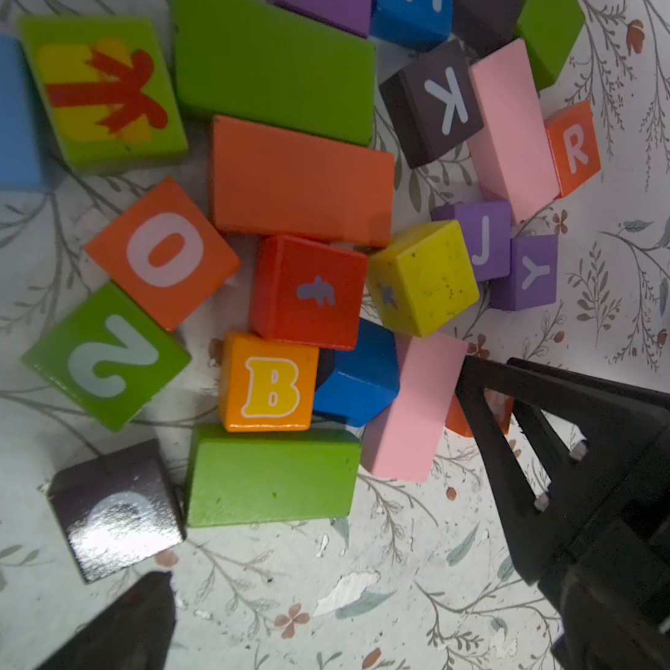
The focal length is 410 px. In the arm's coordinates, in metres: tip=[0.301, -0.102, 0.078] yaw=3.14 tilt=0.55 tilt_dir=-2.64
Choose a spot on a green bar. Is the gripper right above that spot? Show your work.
Green bar: pixel (270, 484)
Where the gripper would land: (299, 478)
Offset right in the image ≈ -0.010 m
Offset up in the image ≈ 0.001 m
Image right, in the arm's axes = (cos(yaw), sin(yaw)) = (cos(3.14), sin(3.14)) = (-1.000, 0.002)
Image up, in the arm's axes = (-sin(yaw), cos(yaw)) = (-0.002, -1.000)
Move = offset right · image right + offset up · image up = -0.010 · (-1.000, 0.002) + 0.001 · (-0.002, -1.000) = (0.010, -0.001) m
Goal = tip + move = (0.301, -0.102) + (0.010, -0.001) = (0.311, -0.103) m
Length of the move = √(0.010² + (-0.001)²) = 0.010 m
Lined up (within 0.02 m)? 0.010 < 0.02, so yes
